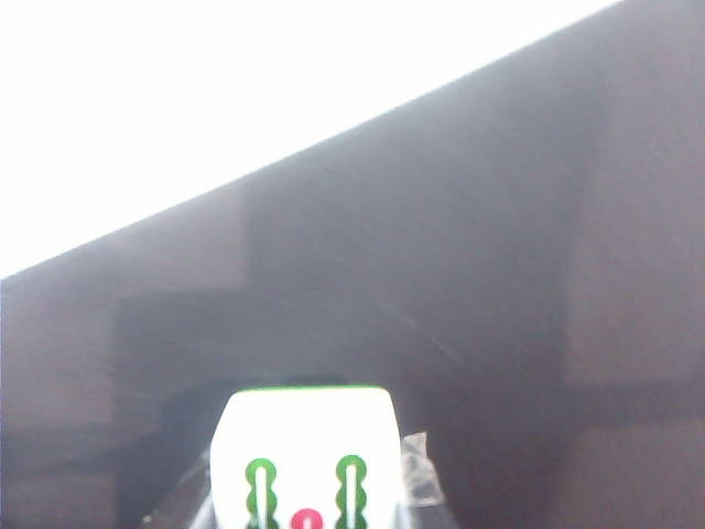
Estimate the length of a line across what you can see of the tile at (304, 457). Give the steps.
Physical size ≈ 3.3 cm
Opposite edges: (209, 457), (401, 457)
Apparent size = 401 − 209 = 192 px
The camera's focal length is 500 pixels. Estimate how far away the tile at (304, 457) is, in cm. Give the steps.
Distance = focal length × physical size / apparent size = 500 × 3.3 / 192 = 8.6 cm
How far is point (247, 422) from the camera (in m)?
0.09
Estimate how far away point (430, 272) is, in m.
0.12
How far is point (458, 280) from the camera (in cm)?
12.1
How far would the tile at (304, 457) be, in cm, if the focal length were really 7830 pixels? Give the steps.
Distance = focal length × physical size / apparent size = 7830 × 3.3 / 192 = 134.6 cm
